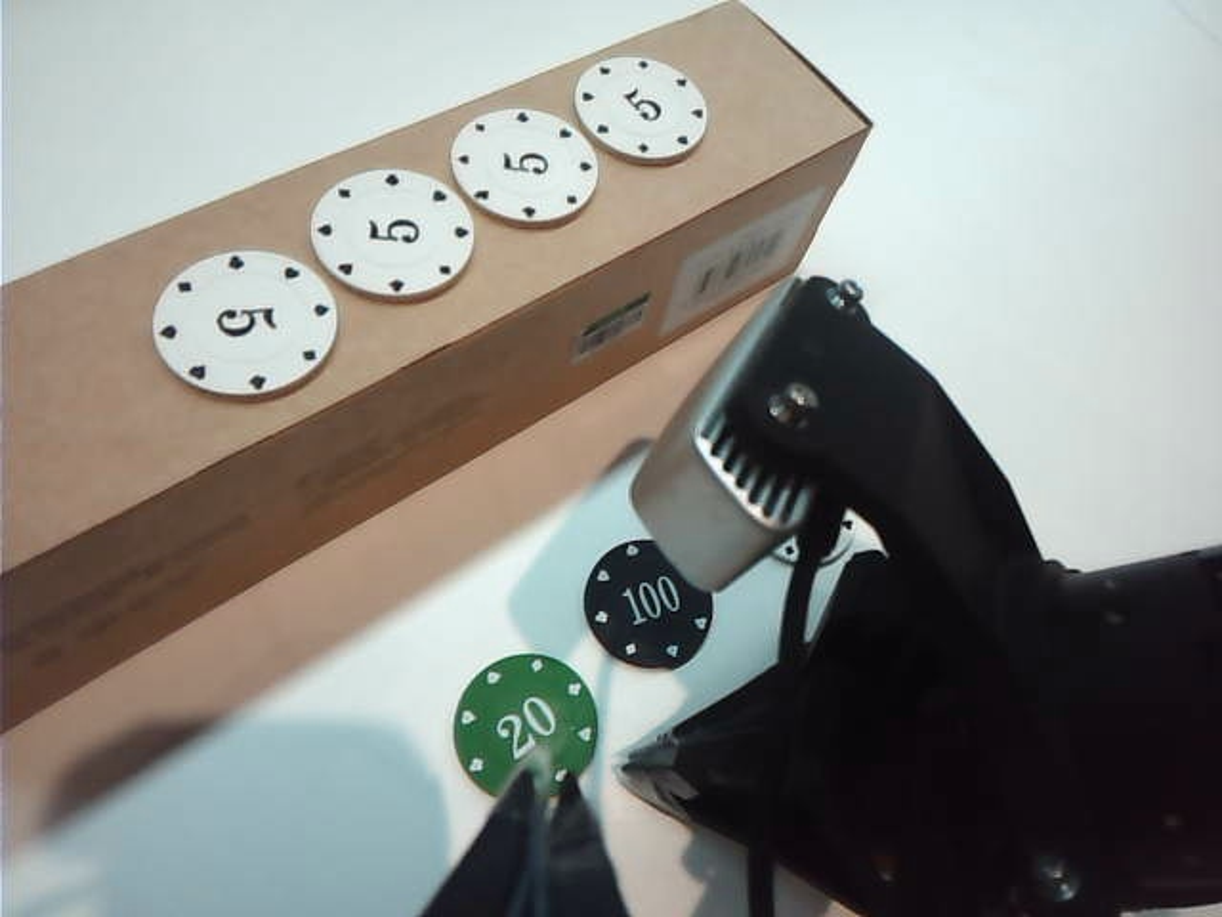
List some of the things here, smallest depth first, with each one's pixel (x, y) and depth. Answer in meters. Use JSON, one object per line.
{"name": "brown cardboard box", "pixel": [136, 503], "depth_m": 0.176}
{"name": "white poker chip", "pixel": [247, 323], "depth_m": 0.194}
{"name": "white poker chip", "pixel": [390, 234], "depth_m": 0.212}
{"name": "white poker chip", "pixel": [522, 167], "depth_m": 0.228}
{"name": "green poker chip", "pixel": [531, 709], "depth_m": 0.236}
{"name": "white poker chip", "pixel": [640, 109], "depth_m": 0.245}
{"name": "black poker chip", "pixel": [640, 608], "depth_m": 0.253}

